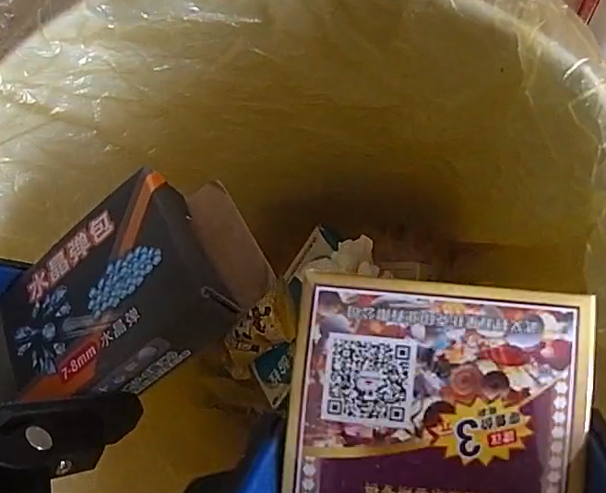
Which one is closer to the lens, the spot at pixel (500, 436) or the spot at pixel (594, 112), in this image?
spot at pixel (500, 436)
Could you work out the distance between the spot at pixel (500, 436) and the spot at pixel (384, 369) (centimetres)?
2.6
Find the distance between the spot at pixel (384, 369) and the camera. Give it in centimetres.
10.8
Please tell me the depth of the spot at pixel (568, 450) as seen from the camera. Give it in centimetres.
9.4
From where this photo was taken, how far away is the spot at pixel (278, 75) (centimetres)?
18.5
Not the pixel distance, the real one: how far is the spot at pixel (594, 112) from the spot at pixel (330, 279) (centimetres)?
8.9
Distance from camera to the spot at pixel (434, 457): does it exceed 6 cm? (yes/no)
yes
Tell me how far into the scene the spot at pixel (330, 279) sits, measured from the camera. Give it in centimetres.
11.5
